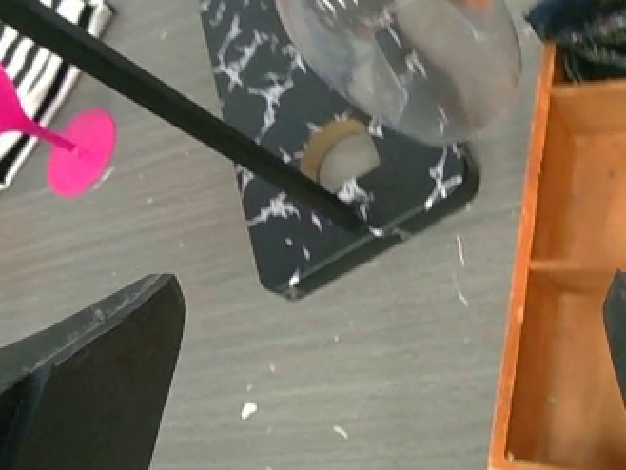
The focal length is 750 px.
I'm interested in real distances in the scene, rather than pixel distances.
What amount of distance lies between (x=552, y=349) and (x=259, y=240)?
18.7cm

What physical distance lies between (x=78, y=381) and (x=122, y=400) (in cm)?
1.8

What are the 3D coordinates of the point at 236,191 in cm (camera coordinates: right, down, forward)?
(-4.9, -2.9, 50.2)

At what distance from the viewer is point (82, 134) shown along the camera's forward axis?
62.0 centimetres

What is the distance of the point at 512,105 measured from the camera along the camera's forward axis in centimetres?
40.0

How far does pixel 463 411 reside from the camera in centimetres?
36.2

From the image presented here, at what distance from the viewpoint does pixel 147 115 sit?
585 millimetres

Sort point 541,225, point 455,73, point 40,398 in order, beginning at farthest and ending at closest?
point 541,225 → point 455,73 → point 40,398

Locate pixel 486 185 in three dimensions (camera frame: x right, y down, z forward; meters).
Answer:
(0.093, -0.027, 0.394)

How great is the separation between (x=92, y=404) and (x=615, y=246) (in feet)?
0.931

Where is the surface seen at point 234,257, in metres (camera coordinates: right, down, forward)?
(-0.048, 0.014, 0.483)

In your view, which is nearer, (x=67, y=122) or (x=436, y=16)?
(x=436, y=16)

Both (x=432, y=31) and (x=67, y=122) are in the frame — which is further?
(x=67, y=122)

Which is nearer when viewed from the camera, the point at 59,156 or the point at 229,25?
the point at 229,25

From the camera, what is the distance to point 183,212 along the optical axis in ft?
1.722

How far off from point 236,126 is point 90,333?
0.390 meters

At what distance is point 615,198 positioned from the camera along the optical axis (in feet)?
1.130

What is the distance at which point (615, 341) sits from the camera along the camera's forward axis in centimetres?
14.1

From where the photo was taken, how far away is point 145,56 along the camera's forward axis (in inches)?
24.10

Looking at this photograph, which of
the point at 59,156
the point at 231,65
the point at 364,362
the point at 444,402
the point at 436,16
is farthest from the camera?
the point at 59,156

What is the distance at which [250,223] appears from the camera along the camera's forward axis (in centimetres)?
45.9

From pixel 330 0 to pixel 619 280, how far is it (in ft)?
0.418

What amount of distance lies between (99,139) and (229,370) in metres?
0.245
